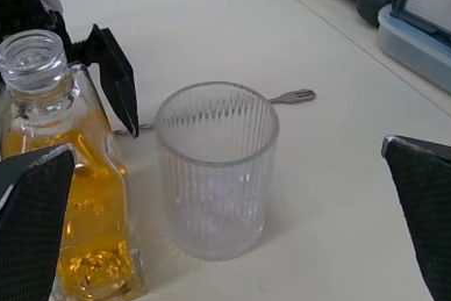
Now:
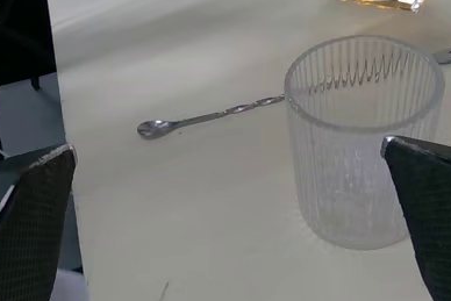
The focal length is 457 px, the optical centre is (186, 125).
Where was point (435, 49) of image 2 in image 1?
[284, 90]
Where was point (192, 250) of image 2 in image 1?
hidden
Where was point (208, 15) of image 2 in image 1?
hidden
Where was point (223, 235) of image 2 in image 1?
hidden
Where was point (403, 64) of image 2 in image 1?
[252, 109]
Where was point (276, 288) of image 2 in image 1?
[142, 297]
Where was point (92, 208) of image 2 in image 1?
out of view
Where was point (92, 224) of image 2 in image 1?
out of view
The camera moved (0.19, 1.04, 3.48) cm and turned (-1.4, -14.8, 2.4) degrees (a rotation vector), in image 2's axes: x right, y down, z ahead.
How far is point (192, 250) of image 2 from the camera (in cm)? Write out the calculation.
Match in image 1: hidden, so can't triangulate
Depth ≈ 26.6 cm
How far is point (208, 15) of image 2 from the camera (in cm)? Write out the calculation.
Match in image 1: hidden, so can't triangulate
Depth ≈ 44.3 cm
